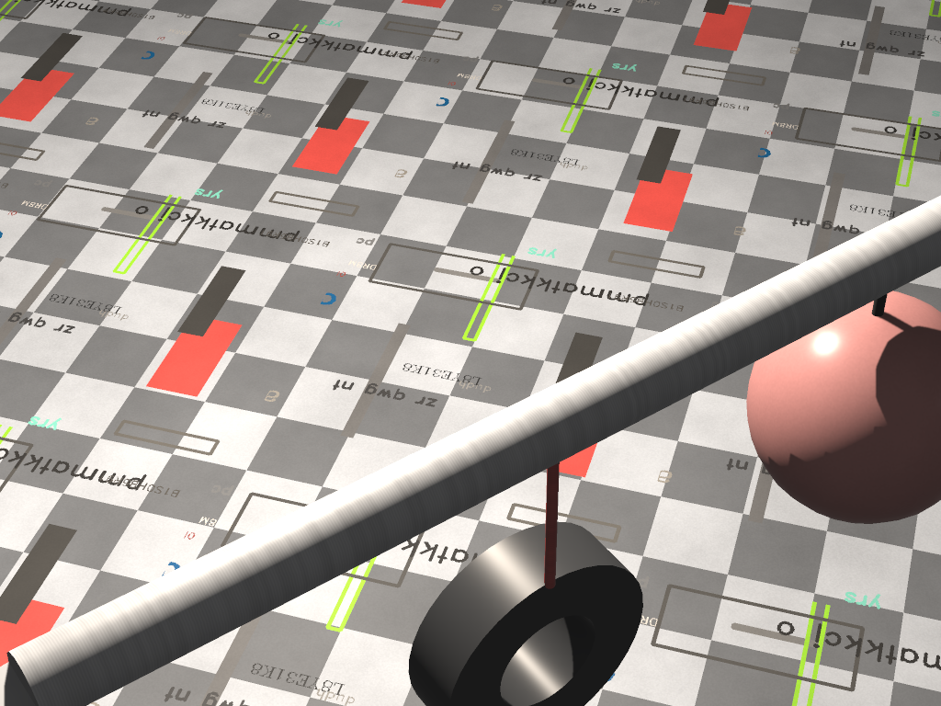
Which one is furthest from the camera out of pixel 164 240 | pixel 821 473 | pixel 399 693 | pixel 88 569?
pixel 164 240

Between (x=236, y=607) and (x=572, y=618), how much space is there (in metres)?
0.142

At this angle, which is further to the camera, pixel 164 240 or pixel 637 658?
pixel 164 240

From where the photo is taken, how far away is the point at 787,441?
0.457 metres

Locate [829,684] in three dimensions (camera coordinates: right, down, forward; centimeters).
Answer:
(13.3, 12.3, 62.2)

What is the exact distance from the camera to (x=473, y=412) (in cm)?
73.5

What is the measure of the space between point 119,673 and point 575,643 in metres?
0.164

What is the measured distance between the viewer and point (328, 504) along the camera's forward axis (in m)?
0.365

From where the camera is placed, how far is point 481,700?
44.6cm

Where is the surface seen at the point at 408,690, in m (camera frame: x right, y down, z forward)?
(-0.023, 0.125, 0.622)

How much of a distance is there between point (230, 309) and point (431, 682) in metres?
0.378

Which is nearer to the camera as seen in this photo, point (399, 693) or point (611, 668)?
point (611, 668)

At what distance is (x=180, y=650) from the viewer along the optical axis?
34.7 centimetres

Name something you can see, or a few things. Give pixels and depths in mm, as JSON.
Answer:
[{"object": "ball", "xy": [855, 414], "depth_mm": 444}]

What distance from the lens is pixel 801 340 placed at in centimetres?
45.9

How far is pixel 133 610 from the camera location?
344 mm

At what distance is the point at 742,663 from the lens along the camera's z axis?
2.066 feet

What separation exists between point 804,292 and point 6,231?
20.67 inches
